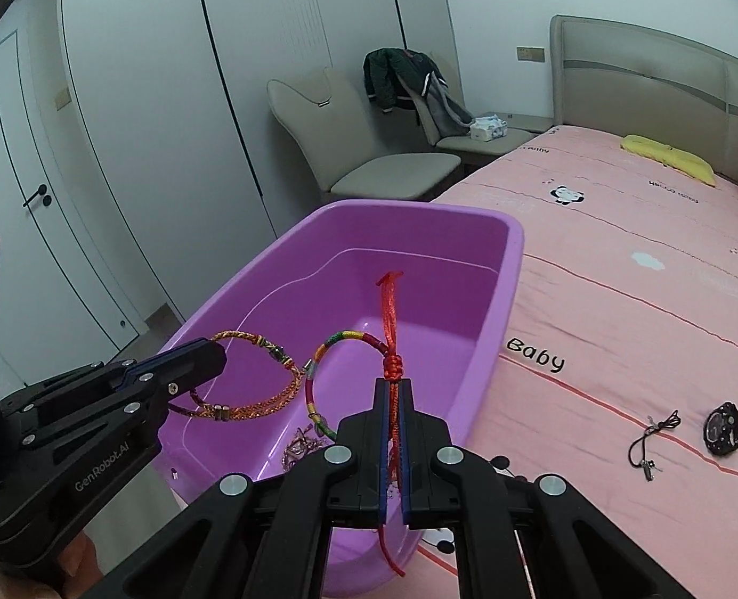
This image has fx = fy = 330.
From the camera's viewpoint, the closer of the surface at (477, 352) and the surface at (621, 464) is the surface at (477, 352).
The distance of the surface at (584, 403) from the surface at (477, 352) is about 9.5 inches.
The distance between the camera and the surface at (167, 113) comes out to 32.2 inches.
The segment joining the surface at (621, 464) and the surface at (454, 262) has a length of 12.1 inches.
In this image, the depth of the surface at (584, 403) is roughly 12.2 inches.
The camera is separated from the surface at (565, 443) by 11.1 inches.
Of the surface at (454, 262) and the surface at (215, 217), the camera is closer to the surface at (454, 262).
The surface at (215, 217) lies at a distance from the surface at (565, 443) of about 48.5 inches.
